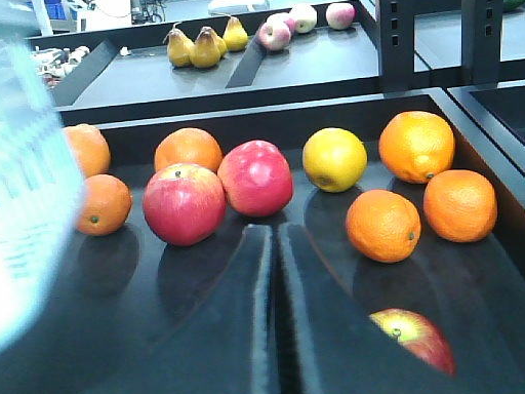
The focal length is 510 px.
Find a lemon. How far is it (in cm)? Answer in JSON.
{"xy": [335, 157], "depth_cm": 63.2}
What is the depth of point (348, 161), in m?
0.633
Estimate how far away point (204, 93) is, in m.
0.895
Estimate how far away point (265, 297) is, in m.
0.087
